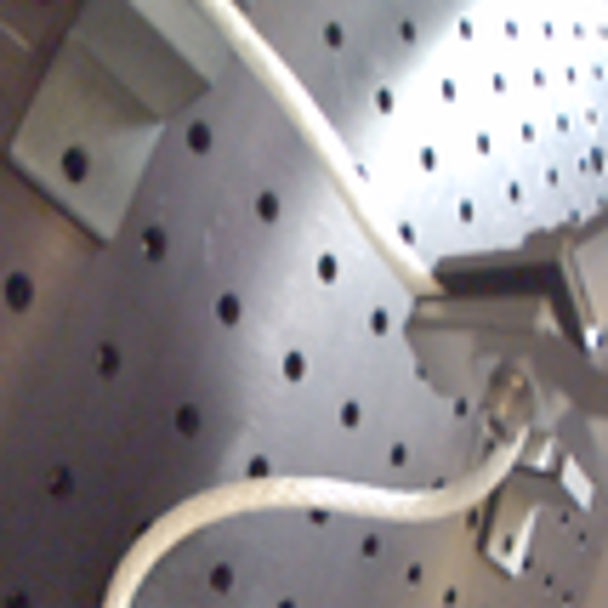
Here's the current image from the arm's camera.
Operator: Depth check: is the spot at pixel column 451, row 213 in front of the spot at pixel column 53, row 110 from the camera's point of view? Answer yes or no.
Robot: No
Operator: Check which of the spot at pixel column 383, row 355 and the spot at pixel column 59, row 167 is farther from the camera.
Robot: spot at pixel column 383, row 355
Operator: depth from camera for the spot at pixel column 554, row 99
Answer in cm. Roughly is fine. Number only.
Robot: 26
Operator: Between the spot at pixel column 491, row 559 and the spot at pixel column 309, row 31, which is nearer the lens?
Robot: spot at pixel column 309, row 31
Operator: Tell me the distance between the spot at pixel column 491, row 559 and the spot at pixel column 451, row 213. Answer in cm. Roughly is fine. Number only.
Robot: 10
